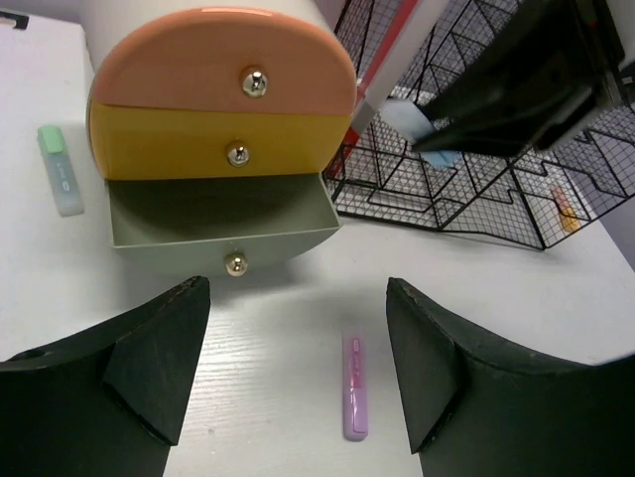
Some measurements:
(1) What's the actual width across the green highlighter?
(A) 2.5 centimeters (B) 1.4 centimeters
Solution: A
